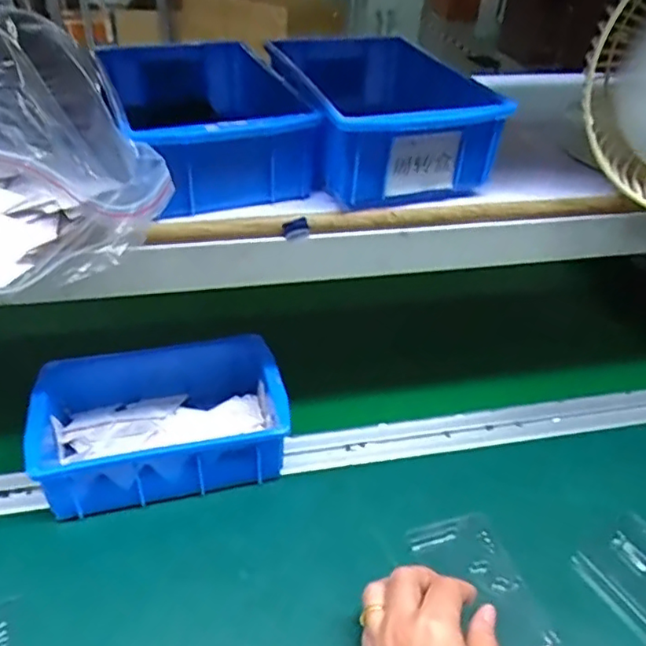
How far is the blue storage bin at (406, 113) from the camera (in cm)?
49.4
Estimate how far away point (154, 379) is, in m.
0.506
